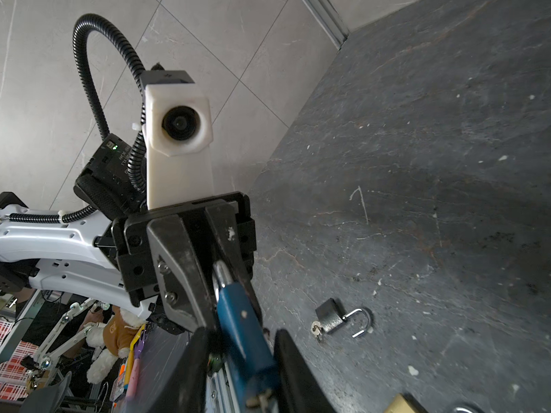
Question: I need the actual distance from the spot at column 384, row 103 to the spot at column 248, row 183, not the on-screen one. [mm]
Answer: About 450mm

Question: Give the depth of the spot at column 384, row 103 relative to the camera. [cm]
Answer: About 44.0cm

